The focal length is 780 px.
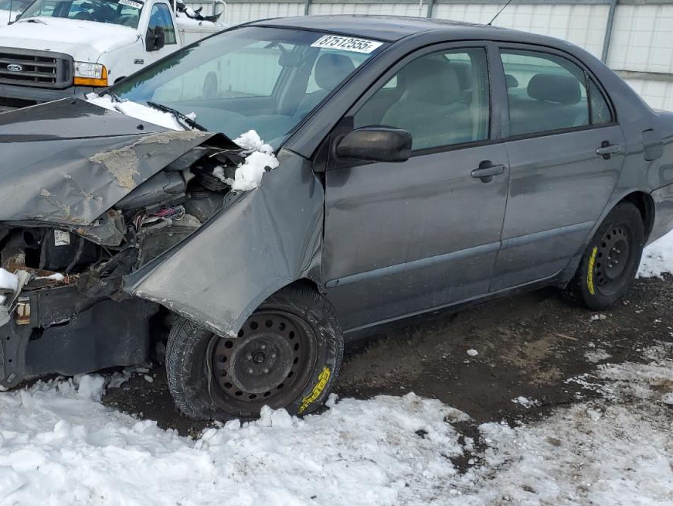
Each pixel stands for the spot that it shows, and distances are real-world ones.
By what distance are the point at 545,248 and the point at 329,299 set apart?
158cm

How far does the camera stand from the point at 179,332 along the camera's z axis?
3.11 meters

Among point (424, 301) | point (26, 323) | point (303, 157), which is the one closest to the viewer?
point (26, 323)

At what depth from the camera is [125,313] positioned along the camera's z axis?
3.17m

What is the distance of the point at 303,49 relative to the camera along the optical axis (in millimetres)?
3894

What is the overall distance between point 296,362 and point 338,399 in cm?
40

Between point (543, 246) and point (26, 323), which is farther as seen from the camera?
point (543, 246)

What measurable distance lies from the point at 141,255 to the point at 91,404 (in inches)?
35.6

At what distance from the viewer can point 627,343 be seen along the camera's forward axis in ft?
15.8

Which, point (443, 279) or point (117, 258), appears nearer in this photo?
point (117, 258)

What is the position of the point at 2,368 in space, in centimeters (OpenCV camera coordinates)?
(-125, 43, 282)

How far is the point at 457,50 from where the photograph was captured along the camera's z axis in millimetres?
3950

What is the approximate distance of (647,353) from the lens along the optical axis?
4676 mm

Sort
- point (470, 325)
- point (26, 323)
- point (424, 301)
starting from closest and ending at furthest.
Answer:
point (26, 323)
point (424, 301)
point (470, 325)

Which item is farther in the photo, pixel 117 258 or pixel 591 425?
pixel 591 425

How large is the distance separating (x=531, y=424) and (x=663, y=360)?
4.29 ft

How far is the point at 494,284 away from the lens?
4294 millimetres

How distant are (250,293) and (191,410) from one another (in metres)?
0.63

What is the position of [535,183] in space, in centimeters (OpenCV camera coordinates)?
(105, -37, 422)

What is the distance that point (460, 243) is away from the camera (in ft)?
12.9

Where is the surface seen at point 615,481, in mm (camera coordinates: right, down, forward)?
(1130, 929, 3263)

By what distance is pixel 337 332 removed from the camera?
11.4 feet

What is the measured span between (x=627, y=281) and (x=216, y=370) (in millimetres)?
3232
